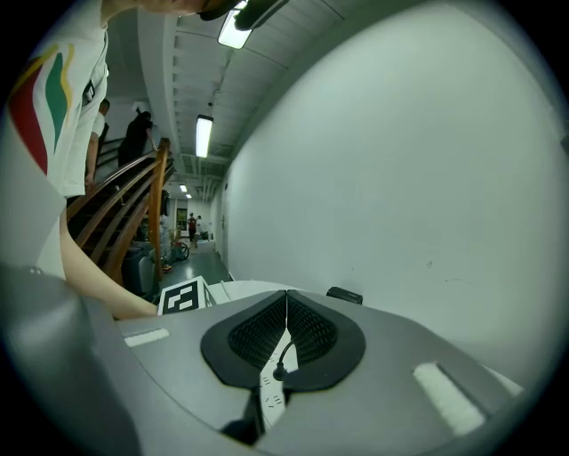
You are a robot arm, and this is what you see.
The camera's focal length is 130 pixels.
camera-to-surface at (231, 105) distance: 149.4 cm
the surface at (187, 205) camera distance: 399.9 cm
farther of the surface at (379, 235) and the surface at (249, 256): The surface at (249, 256)
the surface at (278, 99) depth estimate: 102.6 cm
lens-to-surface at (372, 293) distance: 37.2 cm
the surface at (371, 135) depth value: 38.6 cm
